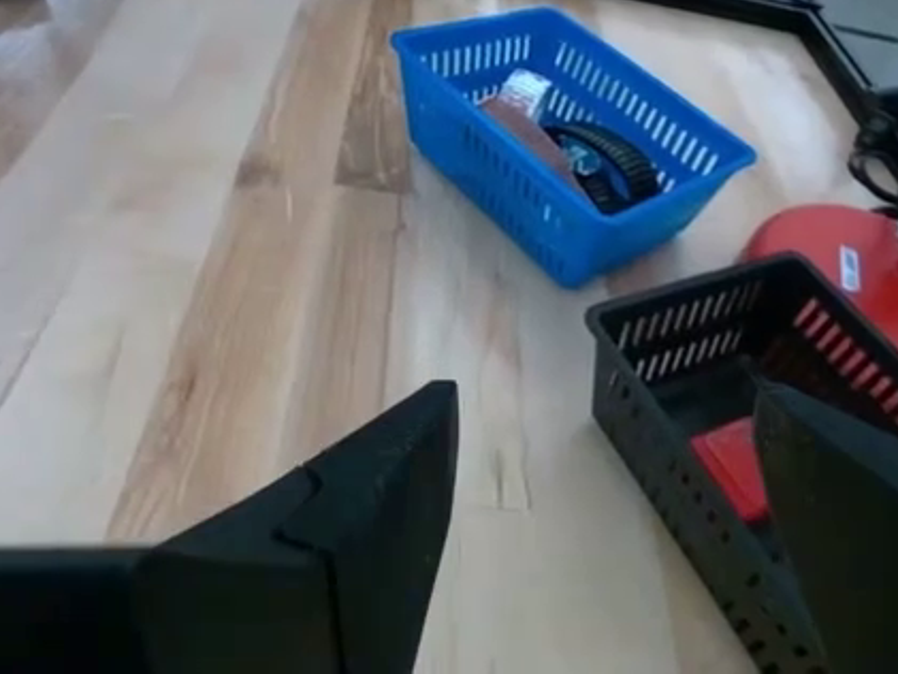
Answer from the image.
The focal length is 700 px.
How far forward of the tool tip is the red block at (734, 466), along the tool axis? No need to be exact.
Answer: approx. 5 inches
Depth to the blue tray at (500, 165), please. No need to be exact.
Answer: approx. 12 inches
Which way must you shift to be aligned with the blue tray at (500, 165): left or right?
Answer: left
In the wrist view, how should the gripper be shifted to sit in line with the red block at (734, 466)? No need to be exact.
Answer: 2 inches right, then 4 inches down
